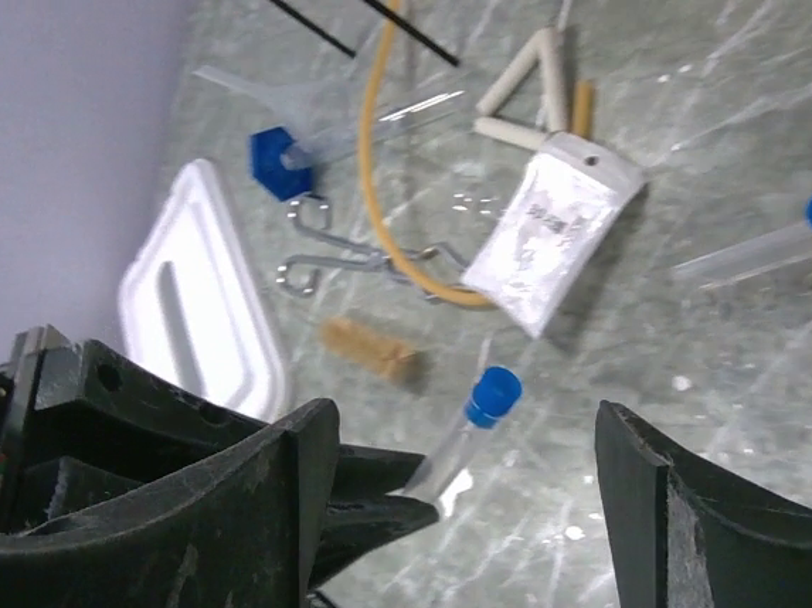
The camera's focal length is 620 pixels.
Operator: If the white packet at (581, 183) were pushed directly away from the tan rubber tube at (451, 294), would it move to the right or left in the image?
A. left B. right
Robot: B
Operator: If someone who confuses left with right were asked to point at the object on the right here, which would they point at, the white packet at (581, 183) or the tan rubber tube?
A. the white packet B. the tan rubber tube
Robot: B
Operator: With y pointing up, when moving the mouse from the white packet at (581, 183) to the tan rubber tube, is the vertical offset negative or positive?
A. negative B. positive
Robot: A
